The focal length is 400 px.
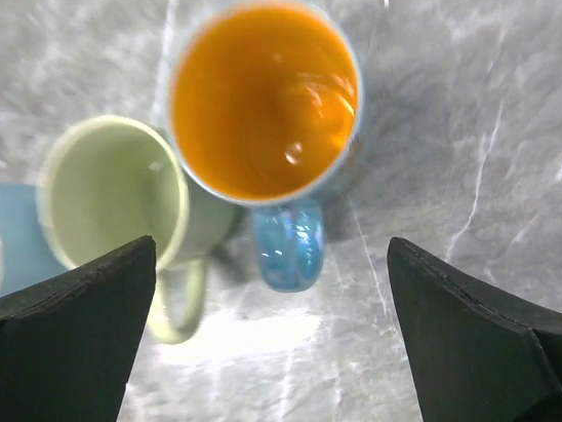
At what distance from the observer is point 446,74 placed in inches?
9.86

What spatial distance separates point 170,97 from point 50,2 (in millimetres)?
236

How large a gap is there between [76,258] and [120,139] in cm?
7.0

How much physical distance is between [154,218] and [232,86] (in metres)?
0.130

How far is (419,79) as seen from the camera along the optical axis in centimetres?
25.4

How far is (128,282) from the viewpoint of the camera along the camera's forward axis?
0.411ft

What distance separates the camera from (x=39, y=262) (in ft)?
0.738

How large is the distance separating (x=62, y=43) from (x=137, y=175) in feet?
0.446

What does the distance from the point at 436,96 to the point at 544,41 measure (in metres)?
0.069

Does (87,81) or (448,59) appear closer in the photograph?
(448,59)

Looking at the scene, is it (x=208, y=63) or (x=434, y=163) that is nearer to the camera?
(x=208, y=63)

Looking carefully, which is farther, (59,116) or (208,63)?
(59,116)

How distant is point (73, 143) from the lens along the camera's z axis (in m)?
0.215

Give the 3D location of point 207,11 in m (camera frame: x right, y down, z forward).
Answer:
(-0.053, -0.145, 0.287)

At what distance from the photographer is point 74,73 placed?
1.034 feet

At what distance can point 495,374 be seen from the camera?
0.074 meters

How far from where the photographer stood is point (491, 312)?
0.080 m

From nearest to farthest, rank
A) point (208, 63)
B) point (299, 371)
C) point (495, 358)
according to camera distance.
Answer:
point (495, 358), point (208, 63), point (299, 371)

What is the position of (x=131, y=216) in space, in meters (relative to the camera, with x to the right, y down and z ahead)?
(-0.104, 0.003, 0.282)

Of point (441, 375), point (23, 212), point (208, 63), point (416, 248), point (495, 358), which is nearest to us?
point (495, 358)

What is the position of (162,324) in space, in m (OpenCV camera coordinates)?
(-0.062, 0.060, 0.214)

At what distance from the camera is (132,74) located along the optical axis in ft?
0.994

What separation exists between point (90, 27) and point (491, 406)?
0.352 m
